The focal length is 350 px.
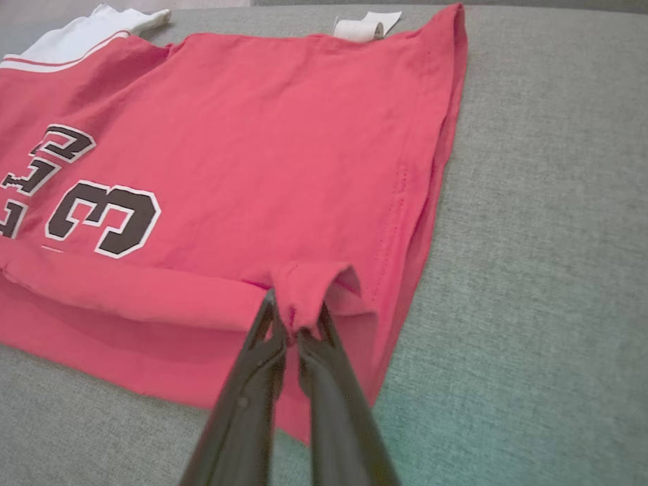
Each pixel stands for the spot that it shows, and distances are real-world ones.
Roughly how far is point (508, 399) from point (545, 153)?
114 mm

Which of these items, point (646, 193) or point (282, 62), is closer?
point (646, 193)

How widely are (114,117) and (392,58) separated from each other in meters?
0.187

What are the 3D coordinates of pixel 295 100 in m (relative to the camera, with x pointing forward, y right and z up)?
(0.211, -0.018, 0.085)

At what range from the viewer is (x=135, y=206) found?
0.630ft

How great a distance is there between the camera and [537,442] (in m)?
0.124

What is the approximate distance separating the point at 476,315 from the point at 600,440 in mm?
58

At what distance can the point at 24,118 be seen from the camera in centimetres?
25.3

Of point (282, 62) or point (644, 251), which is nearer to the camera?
point (644, 251)

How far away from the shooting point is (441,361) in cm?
13.8

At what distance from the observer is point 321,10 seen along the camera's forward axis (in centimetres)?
27.9

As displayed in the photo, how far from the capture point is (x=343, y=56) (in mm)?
223

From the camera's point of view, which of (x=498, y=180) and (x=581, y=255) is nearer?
(x=581, y=255)

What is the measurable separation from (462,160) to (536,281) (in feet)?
0.217

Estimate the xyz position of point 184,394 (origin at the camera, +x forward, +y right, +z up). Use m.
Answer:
(0.147, -0.064, -0.069)

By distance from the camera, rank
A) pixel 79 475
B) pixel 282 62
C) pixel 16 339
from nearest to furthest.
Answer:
pixel 79 475
pixel 16 339
pixel 282 62

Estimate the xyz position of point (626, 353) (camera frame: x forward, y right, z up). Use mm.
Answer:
(132, 112, -41)

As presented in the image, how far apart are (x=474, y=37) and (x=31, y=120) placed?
323mm

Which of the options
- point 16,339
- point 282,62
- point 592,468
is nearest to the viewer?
point 592,468

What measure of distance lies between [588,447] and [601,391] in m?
0.021

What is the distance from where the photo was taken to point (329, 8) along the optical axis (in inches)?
11.02

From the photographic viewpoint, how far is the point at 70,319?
17.2 centimetres

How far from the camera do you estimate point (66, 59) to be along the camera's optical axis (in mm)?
290
